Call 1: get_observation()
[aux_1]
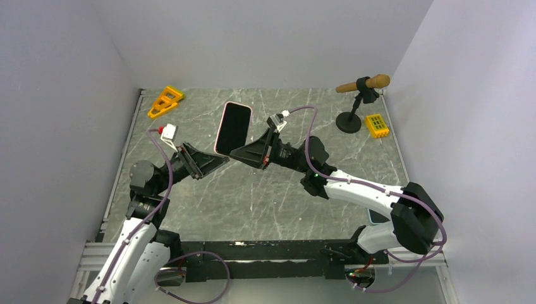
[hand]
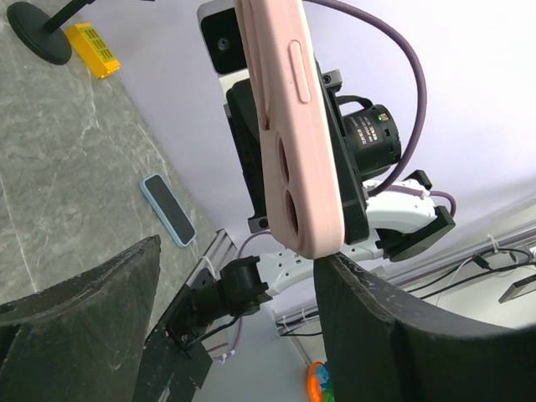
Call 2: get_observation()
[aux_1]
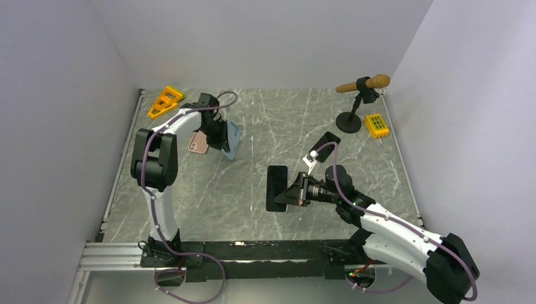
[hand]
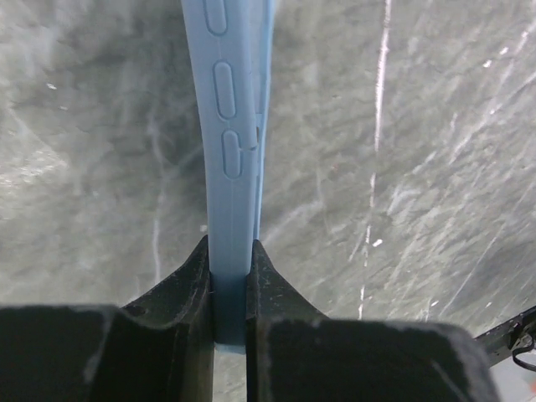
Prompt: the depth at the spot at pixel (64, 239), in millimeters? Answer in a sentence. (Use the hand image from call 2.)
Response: Measured from the camera, the spot at pixel (64, 239) is 150 mm away.

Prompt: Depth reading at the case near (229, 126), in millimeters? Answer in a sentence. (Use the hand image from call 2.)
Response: The camera sees the case near (229, 126) at a depth of 74 mm.

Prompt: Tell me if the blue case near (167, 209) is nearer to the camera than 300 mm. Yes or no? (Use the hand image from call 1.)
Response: no

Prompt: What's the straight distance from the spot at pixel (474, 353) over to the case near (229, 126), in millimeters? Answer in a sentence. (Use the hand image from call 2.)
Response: The direct distance between the spot at pixel (474, 353) and the case near (229, 126) works out to 57 mm.

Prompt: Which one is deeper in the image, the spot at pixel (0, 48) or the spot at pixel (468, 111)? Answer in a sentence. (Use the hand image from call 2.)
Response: Ranking the spot at pixel (468, 111) and the spot at pixel (0, 48) by depth, the farther comes out as the spot at pixel (468, 111).

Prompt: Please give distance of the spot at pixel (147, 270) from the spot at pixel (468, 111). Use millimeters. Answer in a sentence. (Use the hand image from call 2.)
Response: The 3D distance between the spot at pixel (147, 270) and the spot at pixel (468, 111) comes to 198 mm.

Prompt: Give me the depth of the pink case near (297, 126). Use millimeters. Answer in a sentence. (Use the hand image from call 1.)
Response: In camera coordinates, the pink case near (297, 126) has a depth of 104 mm.

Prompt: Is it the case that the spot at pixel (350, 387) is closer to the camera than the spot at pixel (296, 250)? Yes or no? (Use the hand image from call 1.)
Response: yes

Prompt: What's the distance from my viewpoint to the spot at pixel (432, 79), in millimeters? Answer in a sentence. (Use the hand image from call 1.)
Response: From the lens, the spot at pixel (432, 79) is about 781 mm away.

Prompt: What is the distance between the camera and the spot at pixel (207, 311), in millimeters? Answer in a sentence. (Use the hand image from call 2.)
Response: The photo places the spot at pixel (207, 311) at a depth of 96 mm.

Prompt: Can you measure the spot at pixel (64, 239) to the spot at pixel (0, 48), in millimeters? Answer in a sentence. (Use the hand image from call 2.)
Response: Going straight from the spot at pixel (64, 239) to the spot at pixel (0, 48) covers 77 mm.

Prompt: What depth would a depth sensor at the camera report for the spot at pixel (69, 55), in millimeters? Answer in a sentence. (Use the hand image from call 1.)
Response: The camera is separated from the spot at pixel (69, 55) by 629 mm.

